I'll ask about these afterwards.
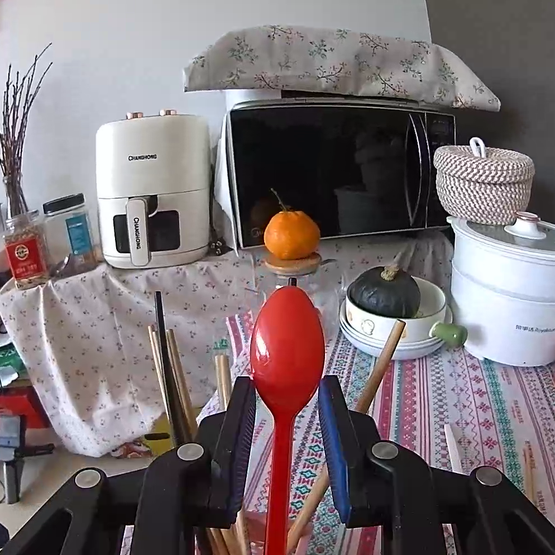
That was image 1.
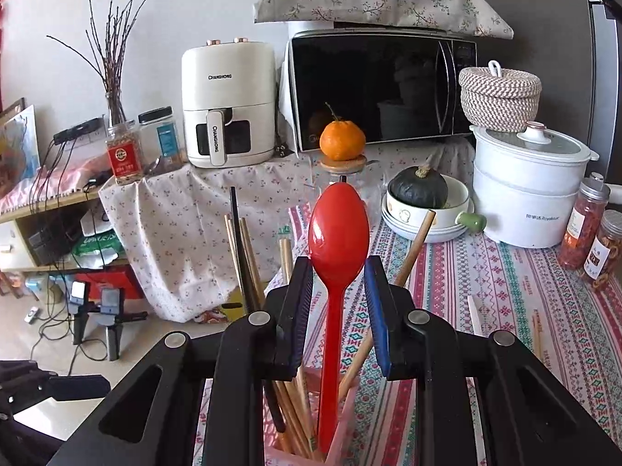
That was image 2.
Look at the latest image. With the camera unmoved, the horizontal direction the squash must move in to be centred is left.
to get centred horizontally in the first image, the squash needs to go left.
